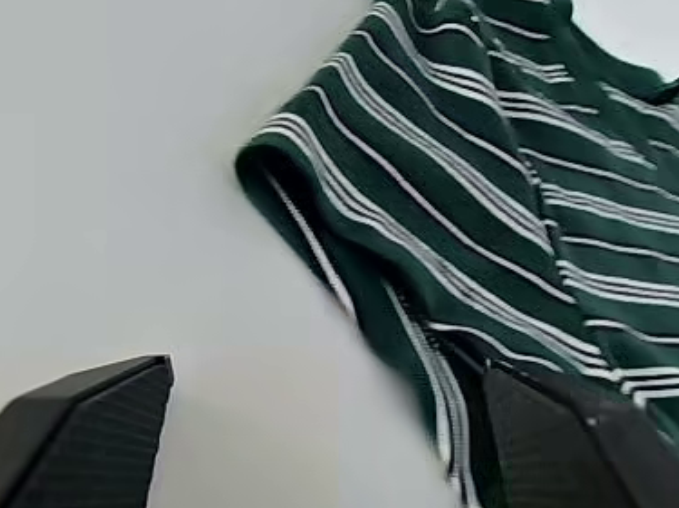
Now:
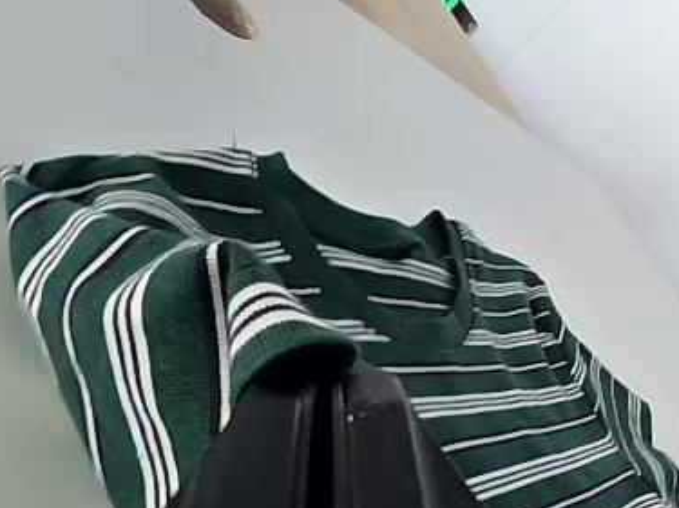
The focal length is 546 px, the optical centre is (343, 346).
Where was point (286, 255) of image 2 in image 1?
[570, 77]
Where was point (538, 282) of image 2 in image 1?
out of view
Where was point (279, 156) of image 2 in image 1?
out of view
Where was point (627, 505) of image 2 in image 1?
out of view
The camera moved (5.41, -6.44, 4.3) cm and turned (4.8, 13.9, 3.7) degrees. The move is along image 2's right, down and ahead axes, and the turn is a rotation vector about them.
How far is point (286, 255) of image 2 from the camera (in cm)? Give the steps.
In image 1: (570, 77)
Lens distortion: small
Corrected for the turn = (570, 77) rotated by (-4.8, -13.9, -3.7) degrees = (407, 138)
Parallax in x = 407 - 286 = 121 px
Pixels from centre = 407 - 343 = 64 px
Depth = (focal length * move right - pixels from centre * move ahead) / parallax = (546 * 5.41 - 64 * 4.3) / 121 = (2953.86 - 275.2) / 121 = 2678.66 / 121 = 22.1 cm
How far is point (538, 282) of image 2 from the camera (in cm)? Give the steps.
In image 1: out of view, so can't triangulate
Estimated depth: about 39.8 cm
